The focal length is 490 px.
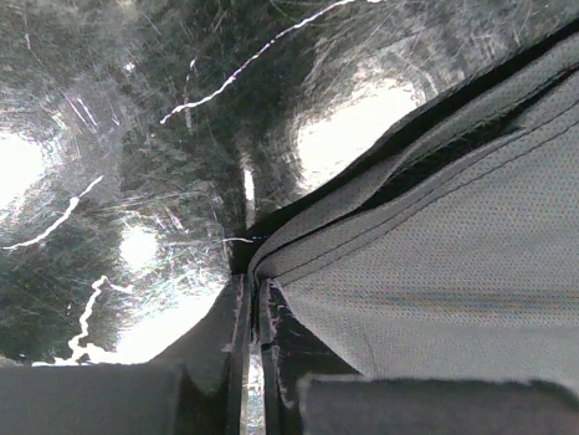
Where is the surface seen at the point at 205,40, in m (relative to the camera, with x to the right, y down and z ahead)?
(-0.016, -0.035, 0.094)

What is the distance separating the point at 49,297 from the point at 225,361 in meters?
0.091

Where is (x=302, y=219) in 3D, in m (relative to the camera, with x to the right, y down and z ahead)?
(0.003, 0.001, 0.132)

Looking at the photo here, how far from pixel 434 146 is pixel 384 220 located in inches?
1.06

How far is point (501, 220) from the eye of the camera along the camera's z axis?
5.57 inches

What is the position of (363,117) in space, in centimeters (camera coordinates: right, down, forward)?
(1.7, -2.2, 11.1)

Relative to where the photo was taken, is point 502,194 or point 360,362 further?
point 360,362

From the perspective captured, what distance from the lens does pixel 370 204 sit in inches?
5.18

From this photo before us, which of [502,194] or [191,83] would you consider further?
[502,194]

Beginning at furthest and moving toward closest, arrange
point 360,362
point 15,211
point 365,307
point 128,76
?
1. point 360,362
2. point 365,307
3. point 15,211
4. point 128,76

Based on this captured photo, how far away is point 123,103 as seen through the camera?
0.337 ft

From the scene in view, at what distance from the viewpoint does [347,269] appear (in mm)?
150

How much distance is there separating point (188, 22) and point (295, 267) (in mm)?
79

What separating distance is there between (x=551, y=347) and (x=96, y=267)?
17.4cm

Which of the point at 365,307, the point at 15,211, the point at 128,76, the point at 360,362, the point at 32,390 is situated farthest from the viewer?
the point at 360,362

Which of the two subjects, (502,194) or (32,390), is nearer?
(32,390)

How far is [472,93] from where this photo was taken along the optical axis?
0.109 m

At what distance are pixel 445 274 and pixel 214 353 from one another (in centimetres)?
9.6

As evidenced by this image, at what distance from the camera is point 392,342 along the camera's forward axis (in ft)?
0.598

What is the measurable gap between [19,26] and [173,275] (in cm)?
7.8

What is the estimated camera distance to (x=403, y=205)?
0.134 metres

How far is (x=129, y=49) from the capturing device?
0.094m

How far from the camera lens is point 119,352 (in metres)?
0.172
